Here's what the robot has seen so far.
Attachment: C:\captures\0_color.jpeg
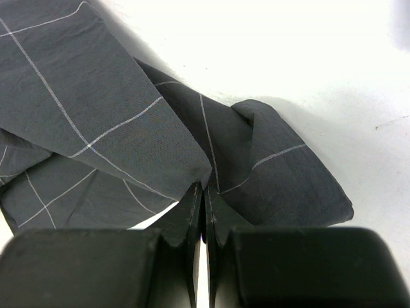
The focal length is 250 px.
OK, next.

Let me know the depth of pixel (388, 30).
The camera is 16.0 cm from pixel (388, 30).
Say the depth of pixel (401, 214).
Close to 18.2 cm.
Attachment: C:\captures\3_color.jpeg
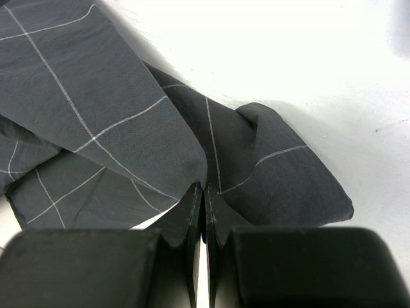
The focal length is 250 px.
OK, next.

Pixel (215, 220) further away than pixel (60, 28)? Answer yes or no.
No.
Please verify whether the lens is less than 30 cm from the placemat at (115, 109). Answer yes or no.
Yes.
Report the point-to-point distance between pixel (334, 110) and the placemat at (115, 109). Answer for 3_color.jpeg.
Around 15.5 cm.
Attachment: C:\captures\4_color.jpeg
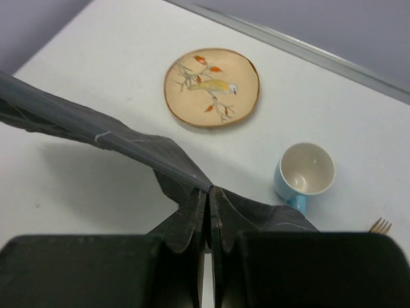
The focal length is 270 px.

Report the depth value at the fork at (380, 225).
Estimated at 44.3 cm.
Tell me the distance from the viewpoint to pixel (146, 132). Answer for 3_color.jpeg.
Depth: 16.5 cm.
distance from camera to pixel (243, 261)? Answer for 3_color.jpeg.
Looks like 3.1 cm.
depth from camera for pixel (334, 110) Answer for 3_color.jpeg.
Its depth is about 18.3 cm.
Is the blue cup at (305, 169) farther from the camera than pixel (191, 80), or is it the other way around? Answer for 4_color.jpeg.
Pixel (191, 80) is farther.
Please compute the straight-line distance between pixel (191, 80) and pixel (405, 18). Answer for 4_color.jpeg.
Just about 39.8 cm.
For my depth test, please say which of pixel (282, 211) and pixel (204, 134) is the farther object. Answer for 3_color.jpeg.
Pixel (204, 134) sits farther back.
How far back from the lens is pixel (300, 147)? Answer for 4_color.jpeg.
That's 41.0 cm.
